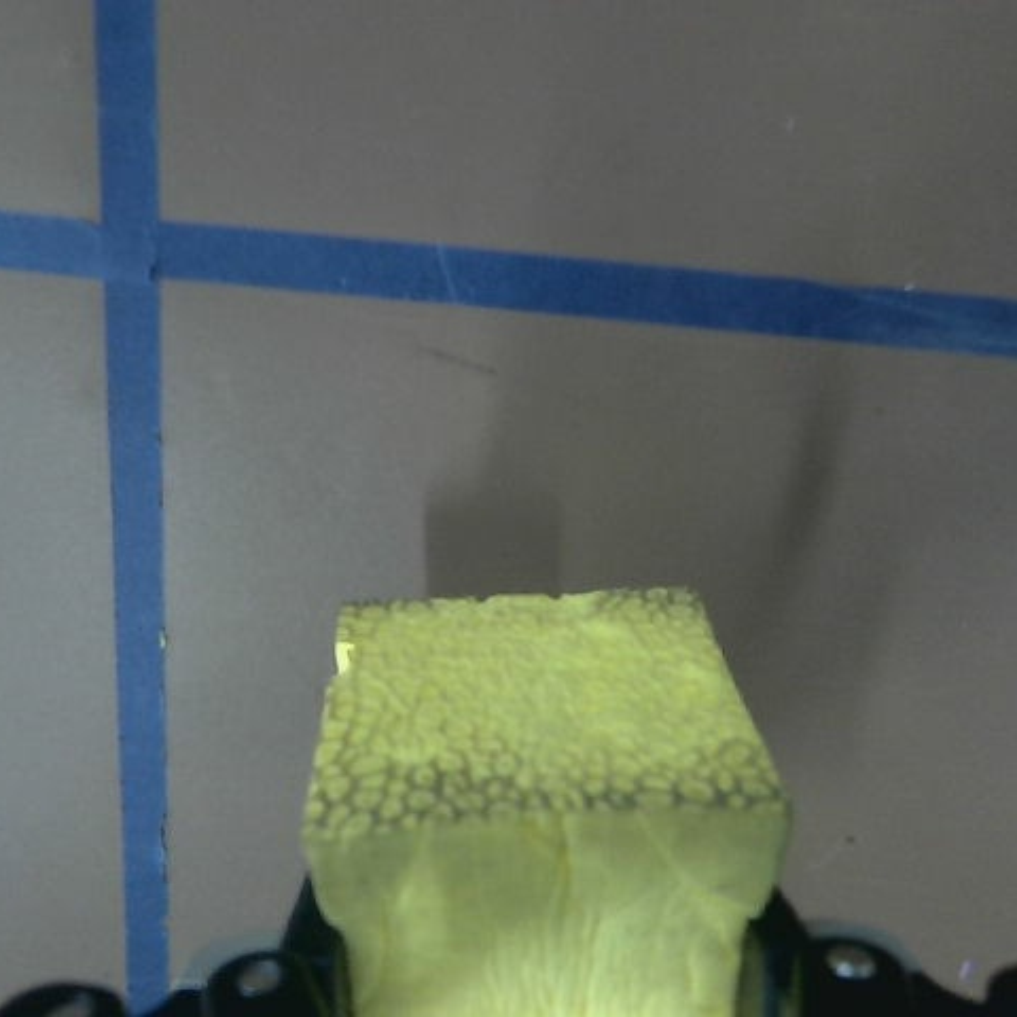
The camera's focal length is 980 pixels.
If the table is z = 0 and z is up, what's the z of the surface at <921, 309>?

0.000 m.

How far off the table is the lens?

0.172 m.

